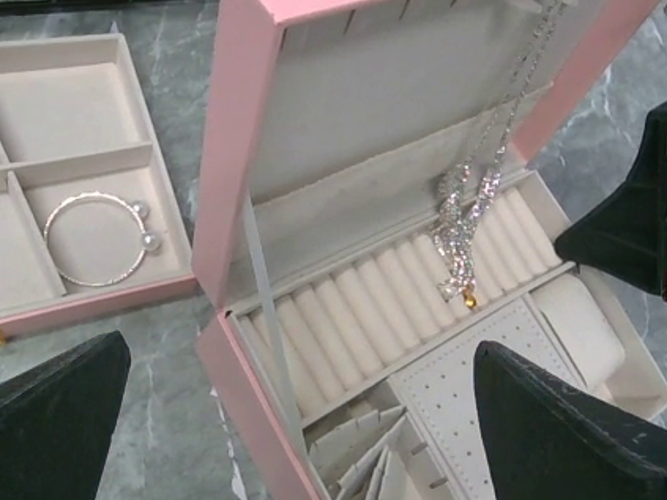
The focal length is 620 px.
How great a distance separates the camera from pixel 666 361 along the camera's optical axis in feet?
1.623

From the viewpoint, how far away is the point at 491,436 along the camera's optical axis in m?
0.133

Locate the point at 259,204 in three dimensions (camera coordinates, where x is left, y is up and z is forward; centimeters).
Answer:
(3.1, 1.9, 26.2)

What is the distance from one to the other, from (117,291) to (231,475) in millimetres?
122

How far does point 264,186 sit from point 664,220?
20.1cm

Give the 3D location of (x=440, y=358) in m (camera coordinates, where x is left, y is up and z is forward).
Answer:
(-0.057, -0.059, 0.331)

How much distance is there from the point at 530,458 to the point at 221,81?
0.463 ft

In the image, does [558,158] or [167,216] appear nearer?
[167,216]

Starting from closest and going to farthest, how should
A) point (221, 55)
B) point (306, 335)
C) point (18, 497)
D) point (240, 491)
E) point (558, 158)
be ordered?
point (18, 497) → point (221, 55) → point (306, 335) → point (240, 491) → point (558, 158)

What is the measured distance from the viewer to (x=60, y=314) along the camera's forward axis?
32.8 centimetres

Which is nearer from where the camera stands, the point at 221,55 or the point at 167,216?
the point at 221,55

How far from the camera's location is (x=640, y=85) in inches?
23.97

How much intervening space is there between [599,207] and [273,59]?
9.88 inches

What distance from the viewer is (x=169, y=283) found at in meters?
0.346

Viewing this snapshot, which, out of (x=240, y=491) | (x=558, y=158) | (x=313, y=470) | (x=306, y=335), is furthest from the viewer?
(x=558, y=158)

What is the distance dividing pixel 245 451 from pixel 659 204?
26.0cm

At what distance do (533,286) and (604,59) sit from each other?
0.428 ft

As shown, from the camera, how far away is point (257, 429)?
31.4 cm

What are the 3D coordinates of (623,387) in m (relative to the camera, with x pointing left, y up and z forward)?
(-0.187, -0.089, 0.395)

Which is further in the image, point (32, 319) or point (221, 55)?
point (32, 319)

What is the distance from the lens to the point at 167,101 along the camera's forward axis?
416 millimetres

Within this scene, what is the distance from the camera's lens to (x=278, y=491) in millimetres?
329

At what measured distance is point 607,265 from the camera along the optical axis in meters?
0.364
